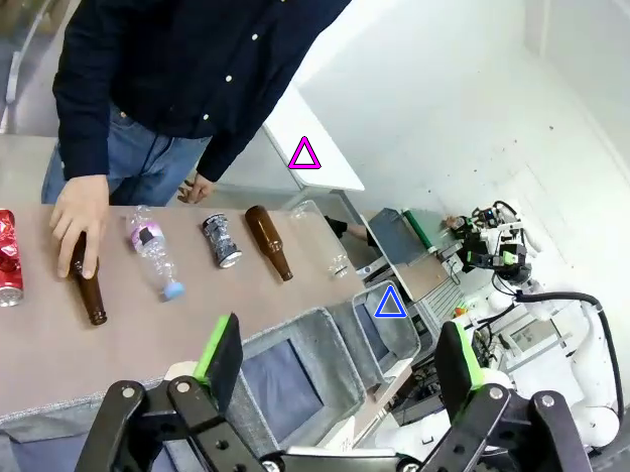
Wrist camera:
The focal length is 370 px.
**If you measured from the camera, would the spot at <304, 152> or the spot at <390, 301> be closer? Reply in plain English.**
Comparing the spot at <304, 152> and the spot at <390, 301>, the smaller distance from the camera belongs to the spot at <390, 301>.

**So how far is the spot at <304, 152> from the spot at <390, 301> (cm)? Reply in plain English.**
The spot at <304, 152> and the spot at <390, 301> are 71.6 centimetres apart.

